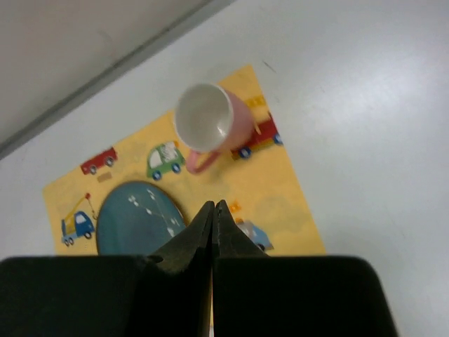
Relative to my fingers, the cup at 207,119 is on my left.
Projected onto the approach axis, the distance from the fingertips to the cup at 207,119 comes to eight inches.
